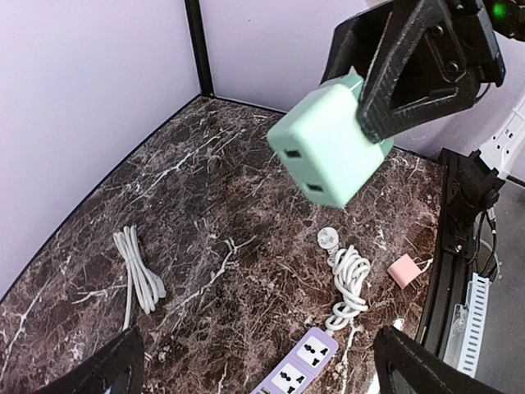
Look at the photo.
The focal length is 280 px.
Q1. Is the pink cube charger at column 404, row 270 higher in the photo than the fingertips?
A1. yes

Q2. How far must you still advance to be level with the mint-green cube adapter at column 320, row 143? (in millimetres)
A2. 36 millimetres

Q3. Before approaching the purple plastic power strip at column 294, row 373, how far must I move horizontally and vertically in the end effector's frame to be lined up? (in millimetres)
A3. right 46 millimetres, then down 245 millimetres

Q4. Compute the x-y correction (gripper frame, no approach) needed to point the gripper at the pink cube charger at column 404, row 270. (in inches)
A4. right 9.0 inches, then down 6.9 inches

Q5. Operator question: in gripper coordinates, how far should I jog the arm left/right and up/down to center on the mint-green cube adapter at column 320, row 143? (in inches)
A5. right 0.8 inches, then up 2.6 inches

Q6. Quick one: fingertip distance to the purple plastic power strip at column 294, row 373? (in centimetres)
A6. 28.1 centimetres

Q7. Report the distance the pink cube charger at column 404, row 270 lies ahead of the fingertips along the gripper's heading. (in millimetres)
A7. 250 millimetres

